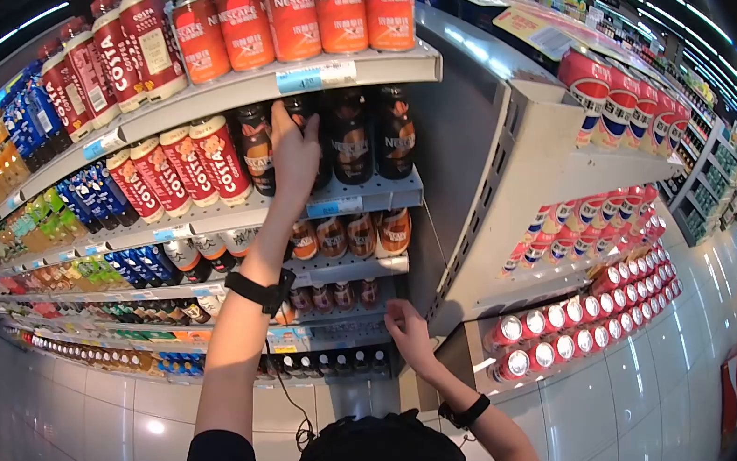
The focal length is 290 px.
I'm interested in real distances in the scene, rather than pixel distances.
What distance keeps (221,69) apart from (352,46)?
5.81 inches

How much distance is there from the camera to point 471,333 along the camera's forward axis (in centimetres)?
66.7

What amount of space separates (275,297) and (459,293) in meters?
0.31

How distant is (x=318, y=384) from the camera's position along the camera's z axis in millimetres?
1312

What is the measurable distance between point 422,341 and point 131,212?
559 millimetres

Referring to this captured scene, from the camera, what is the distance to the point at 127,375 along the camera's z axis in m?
1.11

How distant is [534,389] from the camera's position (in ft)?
4.20

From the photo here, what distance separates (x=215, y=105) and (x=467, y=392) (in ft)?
1.70

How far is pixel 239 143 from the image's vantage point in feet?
1.18

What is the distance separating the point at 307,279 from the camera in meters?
0.58

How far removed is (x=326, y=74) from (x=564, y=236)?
0.49 metres

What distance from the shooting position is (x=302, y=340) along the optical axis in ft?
3.24

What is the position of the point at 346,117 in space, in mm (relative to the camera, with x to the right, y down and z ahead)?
(-25, -144, 346)

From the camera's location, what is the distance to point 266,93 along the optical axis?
26.5cm

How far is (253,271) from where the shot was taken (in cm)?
29.6

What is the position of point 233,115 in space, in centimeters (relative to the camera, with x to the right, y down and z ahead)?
(-17.8, -15.9, 33.6)

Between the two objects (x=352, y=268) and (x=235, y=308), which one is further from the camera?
(x=352, y=268)

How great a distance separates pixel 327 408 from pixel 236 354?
1281mm

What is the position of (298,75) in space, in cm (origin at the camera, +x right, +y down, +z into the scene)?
(-6.6, -15.7, 25.3)
